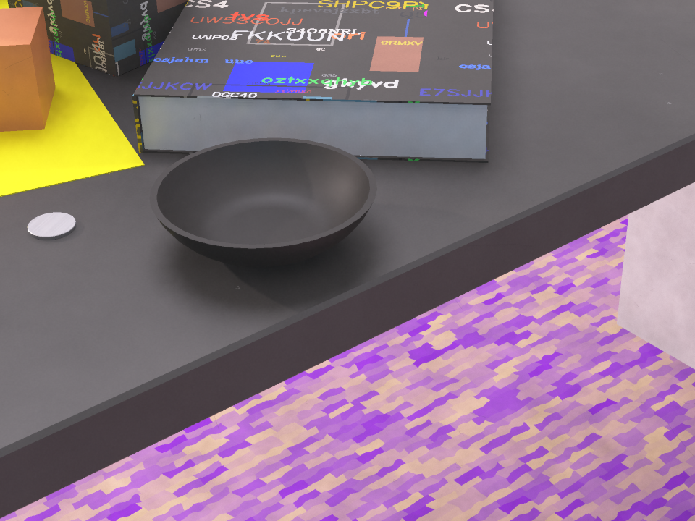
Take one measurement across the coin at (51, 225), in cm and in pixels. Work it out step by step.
Real size ≈ 2.1 cm
Endpoints: (27, 230), (75, 222)
Size in the image = √((75 - 27)² + (230 - 222)²) = 49 px
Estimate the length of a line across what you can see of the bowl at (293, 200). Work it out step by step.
Real size ≈ 9.4 cm
Endpoints: (151, 208), (375, 196)
Size in the image = √((375 - 151)² + (208 - 196)²) = 224 px
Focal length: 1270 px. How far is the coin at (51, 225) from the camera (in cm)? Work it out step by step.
Depth = focal length × real size / size in the image = 1270 × 2.1 / 49 = 54.4 cm
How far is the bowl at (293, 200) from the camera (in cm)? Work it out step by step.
Depth = focal length × real size / size in the image = 1270 × 9.4 / 224 = 53.3 cm
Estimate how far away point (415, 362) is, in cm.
162.9
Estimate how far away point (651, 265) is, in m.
1.60
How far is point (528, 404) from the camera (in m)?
1.55
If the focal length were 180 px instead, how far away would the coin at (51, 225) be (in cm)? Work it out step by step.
Depth = focal length × real size / size in the image = 180 × 2.1 / 49 = 7.7 cm
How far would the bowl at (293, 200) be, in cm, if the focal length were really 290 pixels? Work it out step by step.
Depth = focal length × real size / size in the image = 290 × 9.4 / 224 = 12.2 cm
